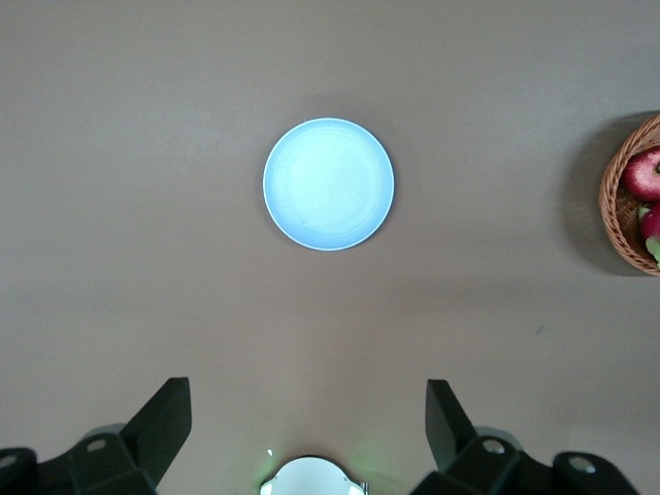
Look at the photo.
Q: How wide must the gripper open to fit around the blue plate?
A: About 202mm.
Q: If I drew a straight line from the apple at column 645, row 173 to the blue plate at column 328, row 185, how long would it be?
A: About 435mm.
